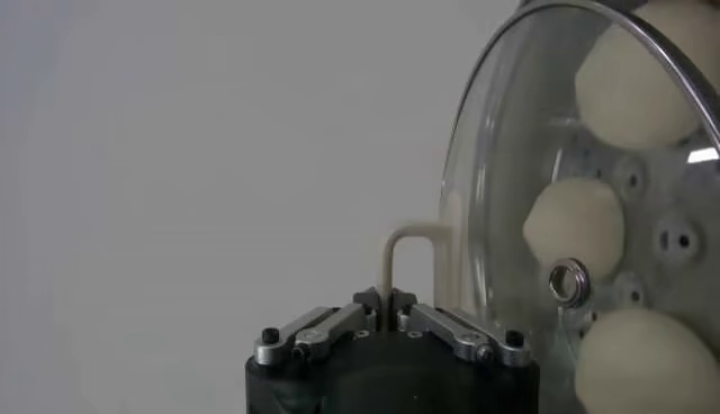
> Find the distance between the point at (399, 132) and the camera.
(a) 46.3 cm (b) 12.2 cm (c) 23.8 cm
(a) 46.3 cm
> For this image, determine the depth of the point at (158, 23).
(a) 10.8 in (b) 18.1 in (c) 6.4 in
(b) 18.1 in
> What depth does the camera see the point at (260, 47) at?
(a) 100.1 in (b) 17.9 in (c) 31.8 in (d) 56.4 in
(b) 17.9 in
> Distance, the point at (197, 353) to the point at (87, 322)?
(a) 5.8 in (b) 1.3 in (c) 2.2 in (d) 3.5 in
(a) 5.8 in
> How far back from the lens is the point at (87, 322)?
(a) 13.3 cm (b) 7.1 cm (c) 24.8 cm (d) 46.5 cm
(d) 46.5 cm
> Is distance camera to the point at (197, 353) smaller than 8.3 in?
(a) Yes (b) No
(b) No
